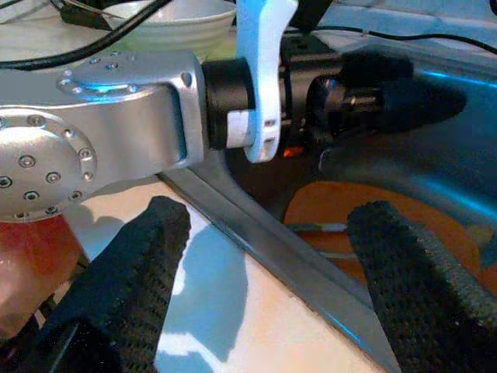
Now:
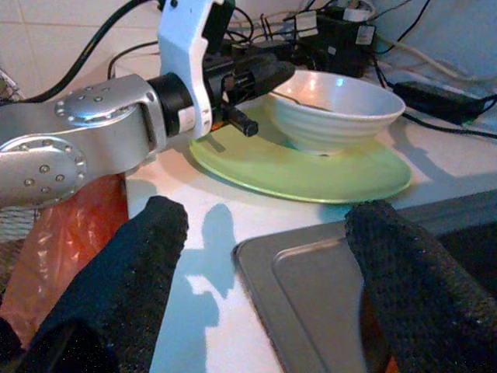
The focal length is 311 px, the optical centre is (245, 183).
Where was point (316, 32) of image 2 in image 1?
out of view
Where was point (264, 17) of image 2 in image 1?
out of view
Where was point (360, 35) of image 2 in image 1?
out of view
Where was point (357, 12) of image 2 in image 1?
out of view
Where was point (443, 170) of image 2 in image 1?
hidden
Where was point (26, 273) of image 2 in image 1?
out of view
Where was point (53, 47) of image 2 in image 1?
out of view
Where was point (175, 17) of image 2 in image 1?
out of view
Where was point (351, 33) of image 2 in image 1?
out of view
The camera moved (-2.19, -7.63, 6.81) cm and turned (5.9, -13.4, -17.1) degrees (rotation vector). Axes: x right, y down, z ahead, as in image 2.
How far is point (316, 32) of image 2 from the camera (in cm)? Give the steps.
Match in image 1: out of view, so can't triangulate
Depth by eye ≈ 65.3 cm
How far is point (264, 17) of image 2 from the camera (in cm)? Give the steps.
Match in image 1: out of view, so can't triangulate
Depth by eye ≈ 74.2 cm
